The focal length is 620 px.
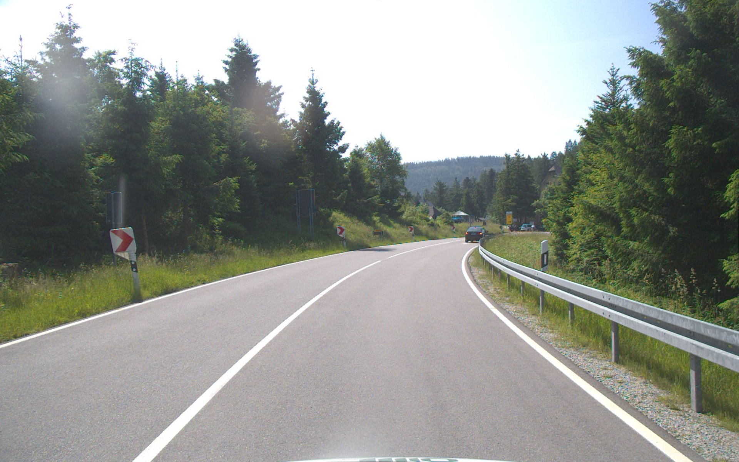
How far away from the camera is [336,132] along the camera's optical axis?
4816 centimetres

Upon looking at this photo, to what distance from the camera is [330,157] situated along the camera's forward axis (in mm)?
46423

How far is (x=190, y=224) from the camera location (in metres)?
30.5

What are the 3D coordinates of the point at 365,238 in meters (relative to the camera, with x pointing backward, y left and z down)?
(-48.53, 0.76, 0.87)

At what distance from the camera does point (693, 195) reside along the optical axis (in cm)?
1850

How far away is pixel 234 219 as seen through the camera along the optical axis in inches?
1418

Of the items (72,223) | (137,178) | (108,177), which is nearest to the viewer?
(72,223)

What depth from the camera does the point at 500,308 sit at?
1212 centimetres

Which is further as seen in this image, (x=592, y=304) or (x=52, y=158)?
(x=52, y=158)

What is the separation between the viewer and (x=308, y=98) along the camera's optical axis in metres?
47.9

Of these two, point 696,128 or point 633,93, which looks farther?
point 633,93

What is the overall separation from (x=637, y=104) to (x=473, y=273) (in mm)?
7387

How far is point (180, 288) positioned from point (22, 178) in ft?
34.4

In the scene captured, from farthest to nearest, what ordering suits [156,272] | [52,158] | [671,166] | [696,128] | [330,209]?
[330,209], [52,158], [671,166], [696,128], [156,272]

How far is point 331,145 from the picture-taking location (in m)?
48.0

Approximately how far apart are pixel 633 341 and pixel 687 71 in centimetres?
1213

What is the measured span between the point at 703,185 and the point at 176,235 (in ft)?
74.5

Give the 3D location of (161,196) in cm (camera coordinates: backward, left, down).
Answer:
(-2614, 898, -123)

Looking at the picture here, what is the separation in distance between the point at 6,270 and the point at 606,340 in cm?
1450

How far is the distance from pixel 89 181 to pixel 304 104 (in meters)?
26.4

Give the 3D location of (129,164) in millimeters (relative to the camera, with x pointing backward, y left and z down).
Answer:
(-26155, 10373, -2495)

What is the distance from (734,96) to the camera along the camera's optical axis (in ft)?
60.5

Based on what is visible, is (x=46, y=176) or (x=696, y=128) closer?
(x=696, y=128)
